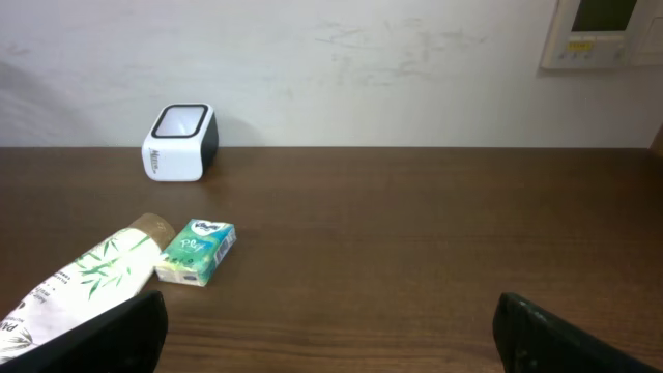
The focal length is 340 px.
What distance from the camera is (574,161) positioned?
0.566 m

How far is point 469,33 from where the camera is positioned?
0.526 m

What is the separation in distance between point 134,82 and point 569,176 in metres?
0.739

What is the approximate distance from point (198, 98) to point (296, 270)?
403mm

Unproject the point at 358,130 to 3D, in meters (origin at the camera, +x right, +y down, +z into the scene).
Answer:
(0.055, -0.101, 0.614)

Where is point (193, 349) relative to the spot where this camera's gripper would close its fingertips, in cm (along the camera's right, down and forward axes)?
(-10.9, 9.8, 17.4)

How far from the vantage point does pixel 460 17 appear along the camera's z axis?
0.515 m

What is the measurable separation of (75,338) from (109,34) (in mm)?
641

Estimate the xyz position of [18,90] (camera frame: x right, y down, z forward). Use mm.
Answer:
(-562, -171, 604)

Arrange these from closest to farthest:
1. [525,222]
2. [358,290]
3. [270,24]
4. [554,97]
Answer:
[358,290], [525,222], [270,24], [554,97]

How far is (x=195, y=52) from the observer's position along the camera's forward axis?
559 millimetres

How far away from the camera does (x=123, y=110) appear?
614 millimetres

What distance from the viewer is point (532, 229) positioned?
1.318ft

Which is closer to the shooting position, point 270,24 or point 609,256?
point 609,256

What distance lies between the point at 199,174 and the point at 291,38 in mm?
262

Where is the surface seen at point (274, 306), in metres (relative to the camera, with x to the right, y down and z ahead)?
(-0.050, 0.111, 0.307)

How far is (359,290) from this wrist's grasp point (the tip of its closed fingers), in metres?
0.238

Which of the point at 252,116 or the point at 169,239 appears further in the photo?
the point at 252,116

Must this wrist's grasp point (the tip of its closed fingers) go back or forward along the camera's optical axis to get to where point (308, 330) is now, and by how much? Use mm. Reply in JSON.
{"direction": "forward", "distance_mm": 189}

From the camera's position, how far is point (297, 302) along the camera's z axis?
0.310 metres

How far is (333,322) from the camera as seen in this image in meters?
0.290

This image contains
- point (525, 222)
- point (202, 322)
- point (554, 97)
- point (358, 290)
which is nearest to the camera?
point (202, 322)

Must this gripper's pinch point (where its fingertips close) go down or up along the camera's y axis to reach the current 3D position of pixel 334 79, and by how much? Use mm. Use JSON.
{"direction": "up", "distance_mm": 215}

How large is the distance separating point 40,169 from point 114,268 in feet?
1.352

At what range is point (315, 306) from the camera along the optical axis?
0.306m

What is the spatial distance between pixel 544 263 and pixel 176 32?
0.612 m

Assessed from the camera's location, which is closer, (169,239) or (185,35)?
(169,239)
